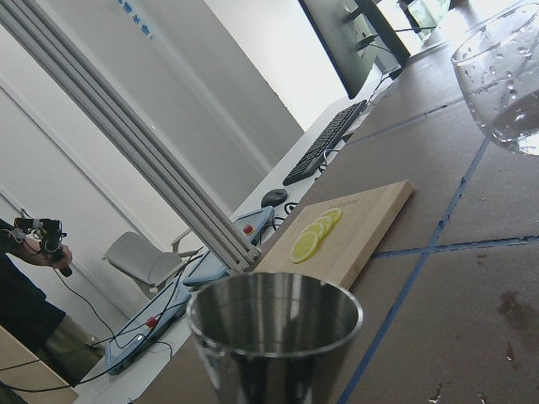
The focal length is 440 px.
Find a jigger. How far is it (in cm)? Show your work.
Pixel: (274, 381)
Edge pixels: (202, 360), (342, 360)
Size in pixels = 342 - 202 = 140 px
Physical size ~ 4.7 cm
Depth = focal length * physical size / size in pixels = 440 * 4.7 / 140 = 14.8 cm
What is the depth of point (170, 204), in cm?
76.9
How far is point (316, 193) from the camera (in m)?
0.91
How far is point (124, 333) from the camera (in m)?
1.29
